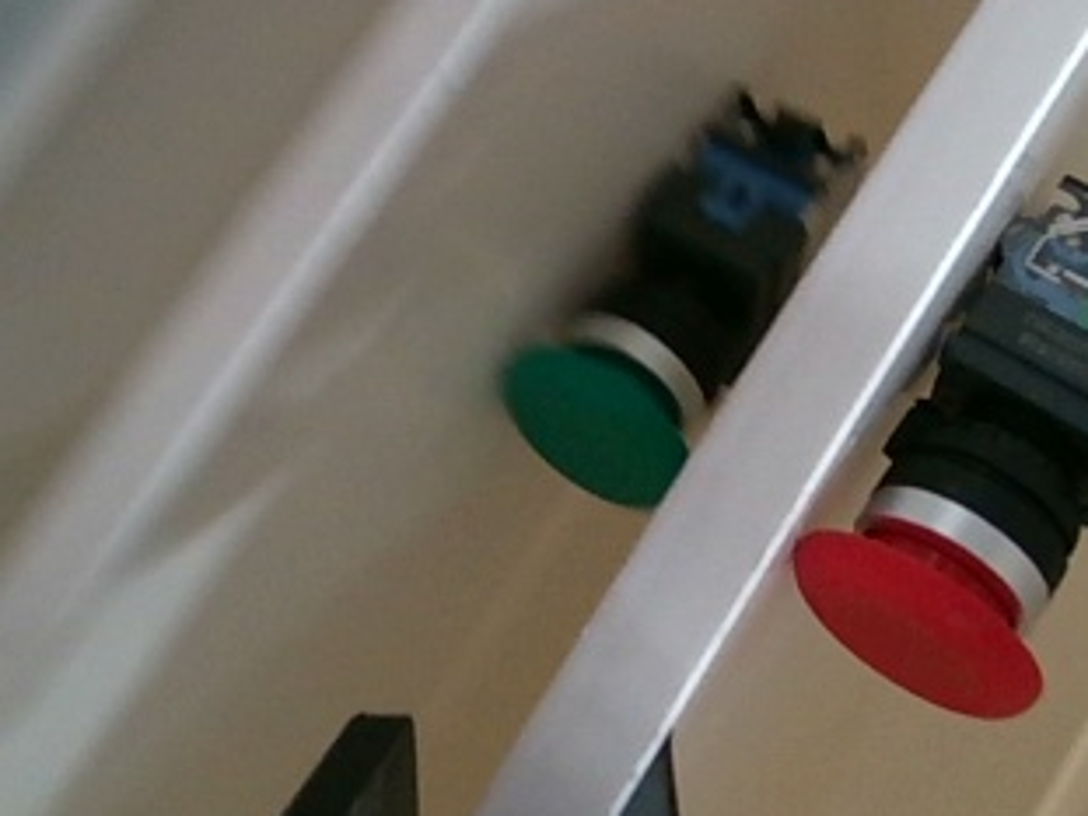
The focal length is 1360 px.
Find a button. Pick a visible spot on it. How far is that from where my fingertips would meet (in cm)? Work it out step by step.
Where the fingertips would meet: at (499, 791), depth ~ 16.4 cm
Button: at (928, 611), depth ~ 16.3 cm
Forward = object depth - fingertip depth = 16.3 - 16.4 = -0.1 cm
Right of the fingertips ~ 5.2 cm
Down from the fingertips ~ -2.2 cm
Distance = sqrt(forward**2 + right**2 + down**2) = sqrt((-0.1)**2 + 5.2**2 + (-2.2)**2) = 5.6 cm
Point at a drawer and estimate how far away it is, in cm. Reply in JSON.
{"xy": [1030, 54], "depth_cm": 15.4}
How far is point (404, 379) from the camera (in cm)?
20.7
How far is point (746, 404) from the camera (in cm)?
14.6
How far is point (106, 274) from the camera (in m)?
0.22
